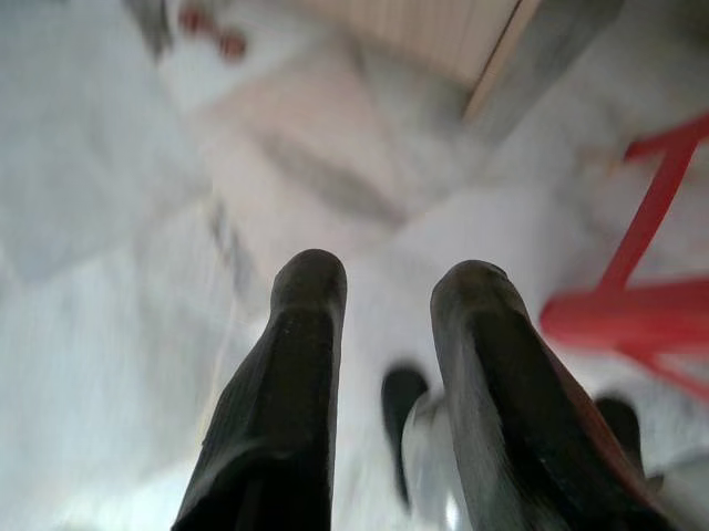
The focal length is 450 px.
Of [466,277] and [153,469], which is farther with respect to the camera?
[153,469]

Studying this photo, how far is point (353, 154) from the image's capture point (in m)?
0.66

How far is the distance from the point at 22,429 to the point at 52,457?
0.06 m

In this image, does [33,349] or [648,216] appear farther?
[33,349]

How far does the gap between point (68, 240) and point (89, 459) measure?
31.2 centimetres

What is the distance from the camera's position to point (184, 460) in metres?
0.61

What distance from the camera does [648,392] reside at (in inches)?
24.06

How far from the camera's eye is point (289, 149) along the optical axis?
658mm

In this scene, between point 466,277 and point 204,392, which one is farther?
point 204,392

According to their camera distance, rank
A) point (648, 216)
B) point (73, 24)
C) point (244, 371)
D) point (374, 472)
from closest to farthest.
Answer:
1. point (244, 371)
2. point (648, 216)
3. point (374, 472)
4. point (73, 24)

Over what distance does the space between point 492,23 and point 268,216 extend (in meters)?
0.38

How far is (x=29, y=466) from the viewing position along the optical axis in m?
0.61

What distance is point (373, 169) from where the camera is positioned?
0.65 m

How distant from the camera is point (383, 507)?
1.954 feet

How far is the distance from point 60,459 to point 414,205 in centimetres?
60.9

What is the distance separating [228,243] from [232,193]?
7.5 centimetres

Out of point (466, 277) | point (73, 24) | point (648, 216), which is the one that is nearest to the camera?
point (466, 277)

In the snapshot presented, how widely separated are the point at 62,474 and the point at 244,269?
374 millimetres

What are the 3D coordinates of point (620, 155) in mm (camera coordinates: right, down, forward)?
(405, -168, 679)

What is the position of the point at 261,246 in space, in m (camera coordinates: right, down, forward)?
(-0.136, -0.027, 0.643)

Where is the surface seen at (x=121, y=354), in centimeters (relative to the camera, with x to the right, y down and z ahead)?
(-33.3, 12.7, 62.8)

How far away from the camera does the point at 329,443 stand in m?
0.06

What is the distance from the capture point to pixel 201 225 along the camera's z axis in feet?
2.13
